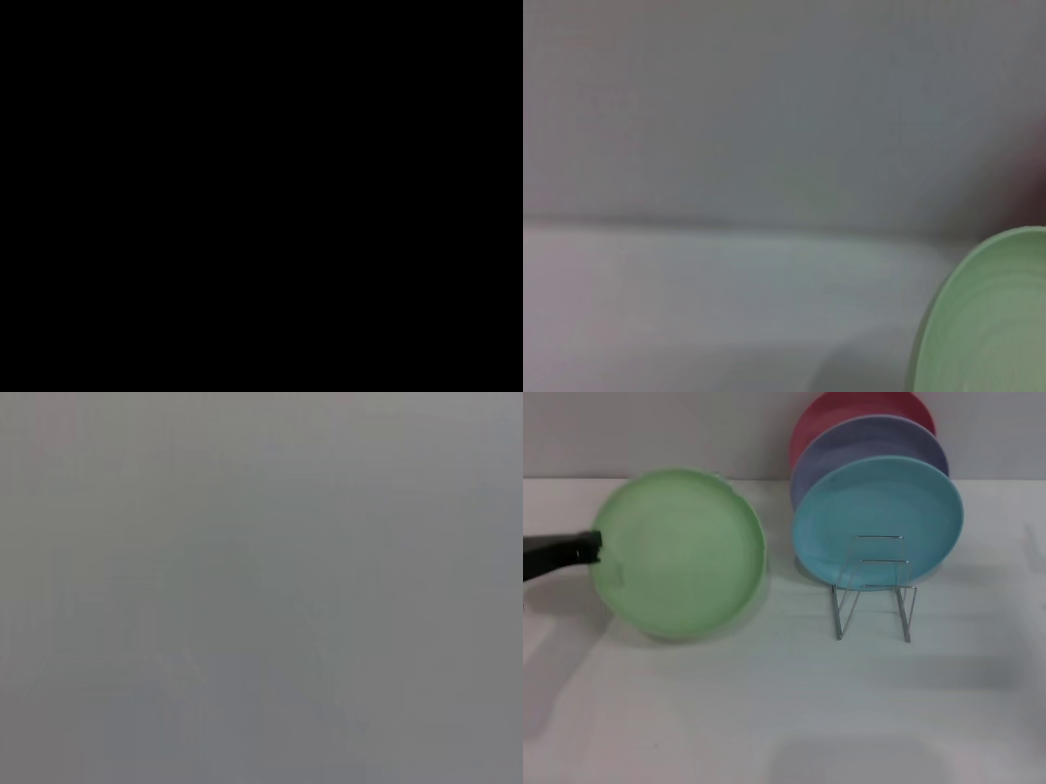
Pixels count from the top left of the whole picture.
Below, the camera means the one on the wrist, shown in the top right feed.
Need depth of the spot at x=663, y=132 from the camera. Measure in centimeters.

35.4

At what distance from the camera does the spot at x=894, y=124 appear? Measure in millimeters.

387

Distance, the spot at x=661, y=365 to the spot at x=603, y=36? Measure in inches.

8.6

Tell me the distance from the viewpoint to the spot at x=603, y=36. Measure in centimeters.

30.3

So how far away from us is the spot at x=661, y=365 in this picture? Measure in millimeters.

343

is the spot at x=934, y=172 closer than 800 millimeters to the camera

Yes

